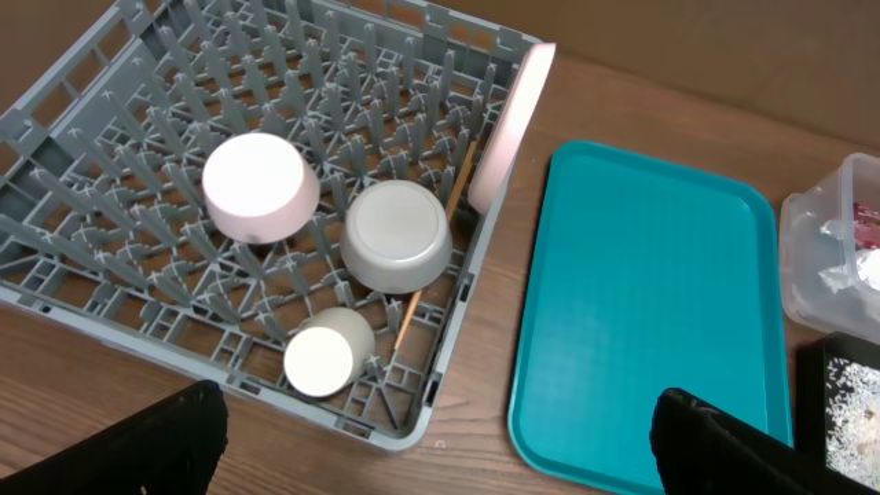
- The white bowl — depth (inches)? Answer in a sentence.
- Looking through the camera, the white bowl is about 17.2 in away.
